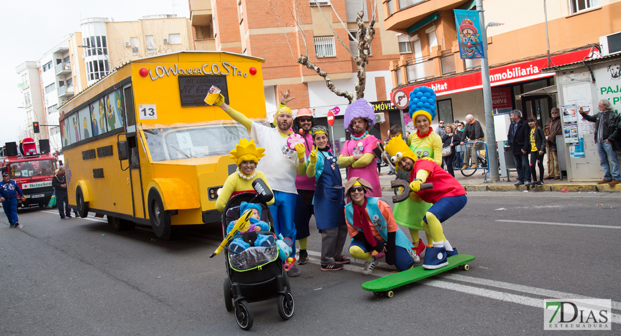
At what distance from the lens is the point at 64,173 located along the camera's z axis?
17062mm

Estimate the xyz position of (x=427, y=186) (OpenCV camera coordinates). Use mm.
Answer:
(1214, 188, 4793)

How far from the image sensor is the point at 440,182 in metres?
5.02

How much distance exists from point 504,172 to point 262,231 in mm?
10457

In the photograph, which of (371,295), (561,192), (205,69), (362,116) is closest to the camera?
(371,295)

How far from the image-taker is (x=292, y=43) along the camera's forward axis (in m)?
31.3

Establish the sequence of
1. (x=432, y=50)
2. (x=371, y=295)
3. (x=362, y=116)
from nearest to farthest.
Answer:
(x=371, y=295) < (x=362, y=116) < (x=432, y=50)

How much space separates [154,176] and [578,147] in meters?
9.43

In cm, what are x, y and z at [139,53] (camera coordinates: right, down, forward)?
(-2026, -1352, 5469)

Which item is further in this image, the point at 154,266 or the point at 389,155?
the point at 154,266

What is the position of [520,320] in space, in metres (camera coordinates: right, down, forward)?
(1.64, 1.19, 3.61)

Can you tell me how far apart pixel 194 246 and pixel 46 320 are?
11.1 feet

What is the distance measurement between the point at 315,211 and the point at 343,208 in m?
0.34

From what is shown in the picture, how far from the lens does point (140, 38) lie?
53.4 meters

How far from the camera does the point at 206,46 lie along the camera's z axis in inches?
1548

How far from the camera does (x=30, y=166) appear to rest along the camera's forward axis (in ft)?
71.6

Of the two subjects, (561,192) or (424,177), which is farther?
(561,192)

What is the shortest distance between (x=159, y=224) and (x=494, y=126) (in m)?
9.57

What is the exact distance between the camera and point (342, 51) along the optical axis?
104 ft

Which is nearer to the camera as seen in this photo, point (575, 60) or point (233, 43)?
point (575, 60)

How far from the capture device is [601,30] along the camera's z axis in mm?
15773

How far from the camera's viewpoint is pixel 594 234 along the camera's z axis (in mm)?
6129

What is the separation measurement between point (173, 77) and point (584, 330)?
7305 mm
